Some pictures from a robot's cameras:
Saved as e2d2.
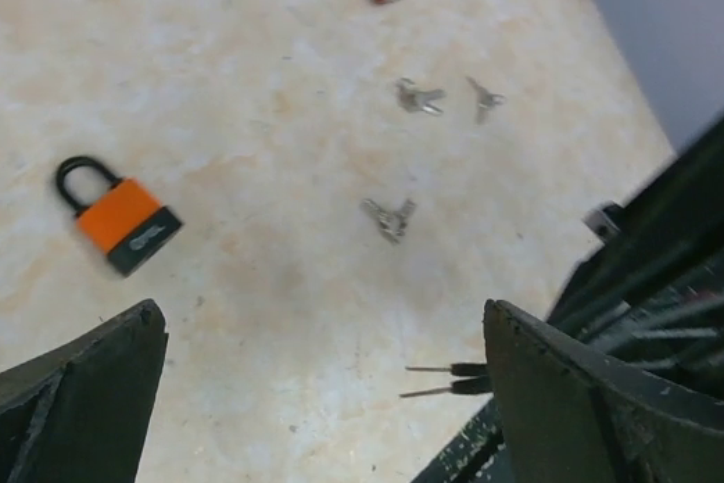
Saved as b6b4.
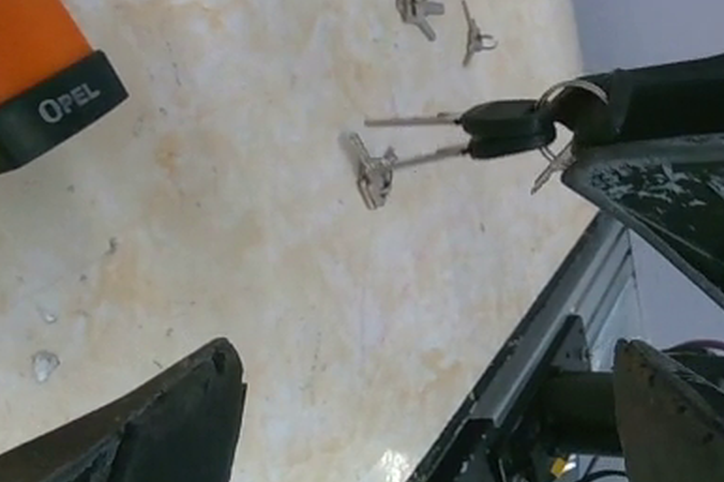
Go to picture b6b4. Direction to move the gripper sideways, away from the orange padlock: right.
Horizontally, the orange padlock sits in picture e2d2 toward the left.
